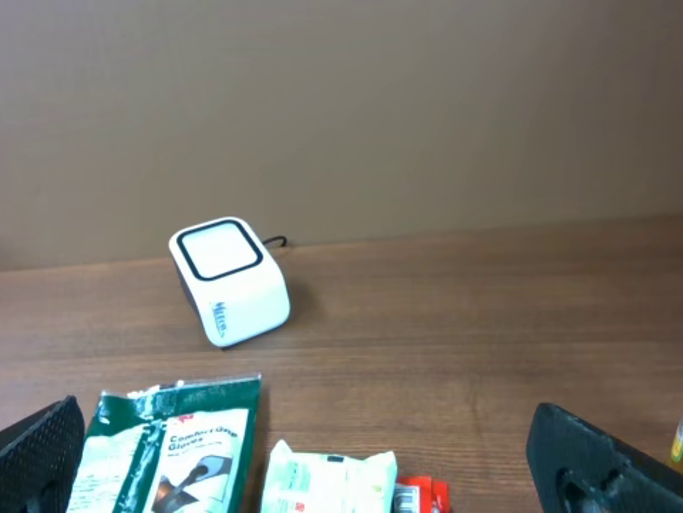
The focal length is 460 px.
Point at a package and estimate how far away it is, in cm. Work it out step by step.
Position in the image: (318, 483)
Edge pixels: (266, 476), (393, 489)
Size in the image = √((393 - 266)² + (489 - 476)²) = 128 px
Actual size ≈ 7.5 cm
Depth = focal length × actual size / size in the image = 460 × 7.5 / 128 = 27.0 cm
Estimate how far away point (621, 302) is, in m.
0.431
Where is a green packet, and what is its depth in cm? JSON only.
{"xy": [170, 436], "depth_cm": 32.9}
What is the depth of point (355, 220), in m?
0.622
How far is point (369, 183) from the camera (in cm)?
59.7
